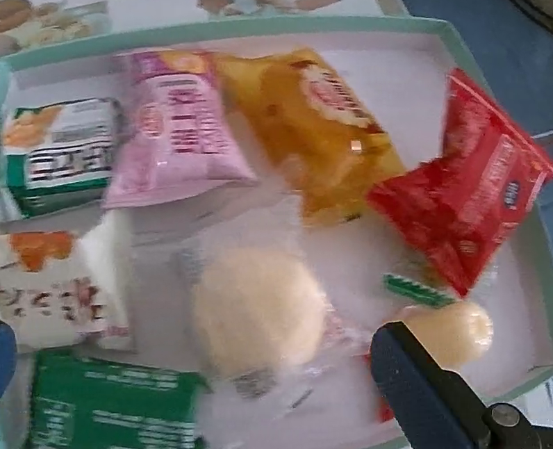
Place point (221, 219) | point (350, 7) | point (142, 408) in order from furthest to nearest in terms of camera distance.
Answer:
point (350, 7), point (221, 219), point (142, 408)

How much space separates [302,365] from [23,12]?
289 millimetres

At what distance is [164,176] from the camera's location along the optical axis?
0.171m

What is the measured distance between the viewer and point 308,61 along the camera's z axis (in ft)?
0.655

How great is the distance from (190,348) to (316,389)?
62 mm

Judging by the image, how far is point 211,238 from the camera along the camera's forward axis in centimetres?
16.6

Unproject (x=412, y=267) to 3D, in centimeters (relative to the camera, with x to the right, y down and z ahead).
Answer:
(7.2, 2.3, 21.6)

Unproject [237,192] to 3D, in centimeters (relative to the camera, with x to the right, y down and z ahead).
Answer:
(-1.7, -1.4, 18.3)

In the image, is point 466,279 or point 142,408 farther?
point 466,279

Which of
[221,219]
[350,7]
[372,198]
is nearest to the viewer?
[221,219]

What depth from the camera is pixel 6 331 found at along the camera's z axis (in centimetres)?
8.7

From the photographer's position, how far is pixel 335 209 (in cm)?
19.2

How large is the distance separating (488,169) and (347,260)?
0.083 meters

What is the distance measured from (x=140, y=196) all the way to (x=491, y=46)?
0.982ft

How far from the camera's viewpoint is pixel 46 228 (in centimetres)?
19.1

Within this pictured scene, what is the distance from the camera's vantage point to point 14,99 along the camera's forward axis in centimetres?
20.5

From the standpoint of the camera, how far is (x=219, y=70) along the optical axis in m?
0.208

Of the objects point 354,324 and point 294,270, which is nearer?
point 294,270

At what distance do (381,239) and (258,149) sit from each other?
7.9 cm

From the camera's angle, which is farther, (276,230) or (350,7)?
(350,7)

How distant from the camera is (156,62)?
19.3 cm

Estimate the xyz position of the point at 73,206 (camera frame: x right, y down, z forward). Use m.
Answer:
(-0.098, -0.008, 0.191)

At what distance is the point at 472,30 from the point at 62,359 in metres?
0.361
